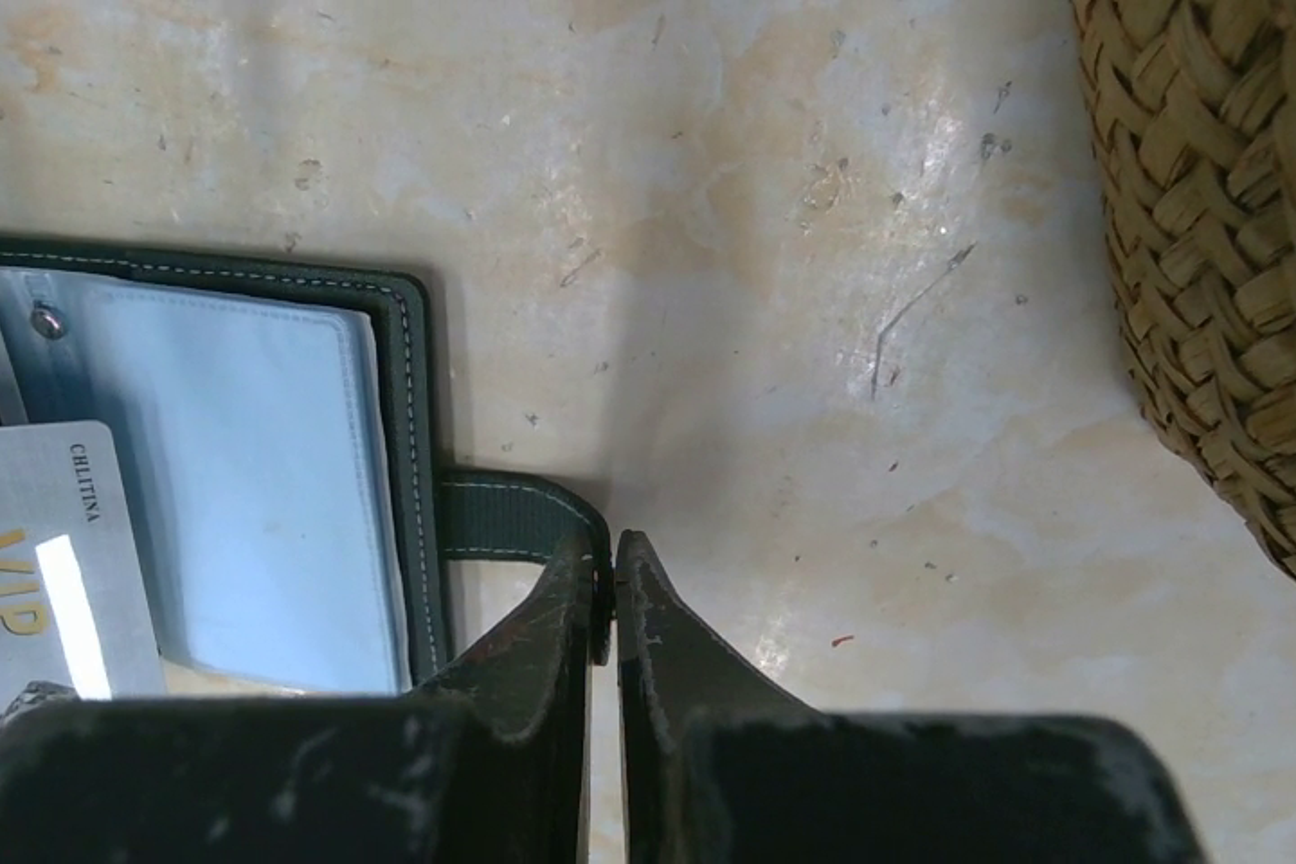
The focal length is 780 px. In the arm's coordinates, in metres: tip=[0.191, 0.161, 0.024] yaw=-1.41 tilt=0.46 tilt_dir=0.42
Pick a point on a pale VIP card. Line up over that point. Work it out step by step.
Pale VIP card: at (2, 553)
Spot straight below the gripper: (618, 510)
Error right in the image ≈ -0.118 m
Error up in the image ≈ -0.003 m
Image right, in the arm's axes = (cos(yaw), sin(yaw)) = (cos(-1.41), sin(-1.41)) = (0.160, -0.987)
Image up, in the arm's axes = (-sin(yaw), cos(yaw)) = (0.987, 0.160)
Move = error right × image right + error up × image up = -0.118 × (0.160, -0.987) + (-0.003) × (0.987, 0.160) = (-0.022, 0.116) m
Target = tip + move = (0.191, 0.161) + (-0.022, 0.116) = (0.169, 0.277) m
Distance to move = √((-0.022)² + 0.116²) = 0.118 m
Lined up before moving (within 0.02 m)? 0.118 ≥ 0.02, so no
